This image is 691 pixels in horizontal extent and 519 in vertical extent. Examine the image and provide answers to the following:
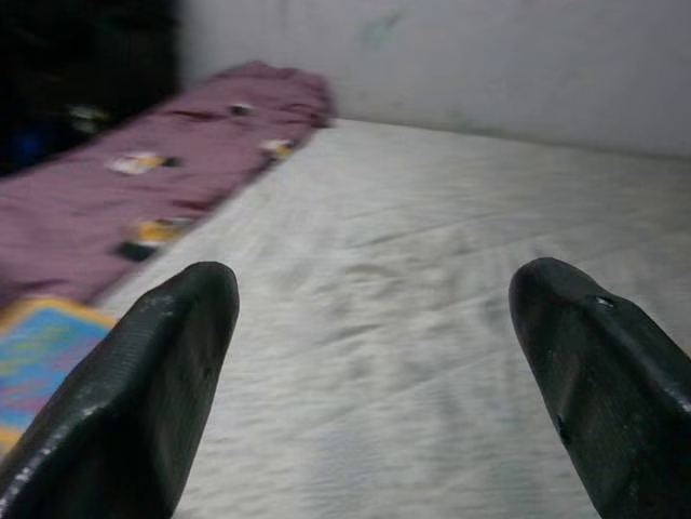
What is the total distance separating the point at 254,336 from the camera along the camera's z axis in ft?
1.66

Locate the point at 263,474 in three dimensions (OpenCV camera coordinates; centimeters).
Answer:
(-6.9, 17.5, 36.2)

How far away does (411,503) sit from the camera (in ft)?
1.14

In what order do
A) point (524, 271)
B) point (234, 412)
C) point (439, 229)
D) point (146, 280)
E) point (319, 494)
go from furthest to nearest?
point (439, 229), point (146, 280), point (234, 412), point (319, 494), point (524, 271)

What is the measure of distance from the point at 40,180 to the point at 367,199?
628mm

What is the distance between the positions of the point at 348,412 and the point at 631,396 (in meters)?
0.38

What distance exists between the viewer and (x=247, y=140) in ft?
3.47

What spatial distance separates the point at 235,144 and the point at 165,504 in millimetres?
1036

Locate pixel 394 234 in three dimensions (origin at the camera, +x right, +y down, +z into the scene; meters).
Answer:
(0.079, -0.046, 0.750)

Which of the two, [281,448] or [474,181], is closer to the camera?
[281,448]

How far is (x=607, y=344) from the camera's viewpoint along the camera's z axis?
67 mm

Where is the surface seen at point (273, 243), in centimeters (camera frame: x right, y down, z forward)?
(-11.7, -2.7, 69.6)

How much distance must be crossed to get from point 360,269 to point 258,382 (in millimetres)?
249

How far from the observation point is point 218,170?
2.945 feet

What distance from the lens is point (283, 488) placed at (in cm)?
35.3

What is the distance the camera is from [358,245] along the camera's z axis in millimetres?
704

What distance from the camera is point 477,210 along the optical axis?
0.86 meters

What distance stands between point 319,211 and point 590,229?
20.11 inches

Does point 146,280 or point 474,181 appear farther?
point 474,181

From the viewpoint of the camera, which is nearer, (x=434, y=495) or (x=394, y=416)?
(x=434, y=495)

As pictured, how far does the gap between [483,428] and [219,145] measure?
848 mm

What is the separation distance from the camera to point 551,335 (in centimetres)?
8.4

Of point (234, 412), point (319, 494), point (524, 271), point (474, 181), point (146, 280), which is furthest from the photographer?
point (474, 181)
